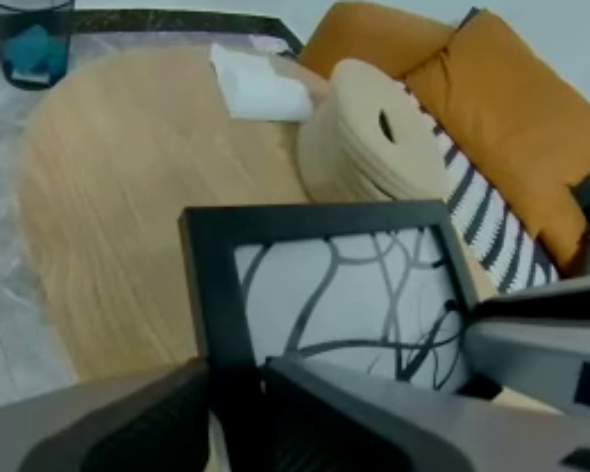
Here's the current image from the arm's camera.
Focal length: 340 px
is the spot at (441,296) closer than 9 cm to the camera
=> Nope
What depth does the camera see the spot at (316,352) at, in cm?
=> Roughly 12.8 cm
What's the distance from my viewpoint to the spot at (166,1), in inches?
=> Roughly 37.3 in
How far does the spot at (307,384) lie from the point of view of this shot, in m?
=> Roughly 0.091 m
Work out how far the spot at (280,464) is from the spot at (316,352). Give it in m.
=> Roughly 0.041 m
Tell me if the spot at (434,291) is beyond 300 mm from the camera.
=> Nope
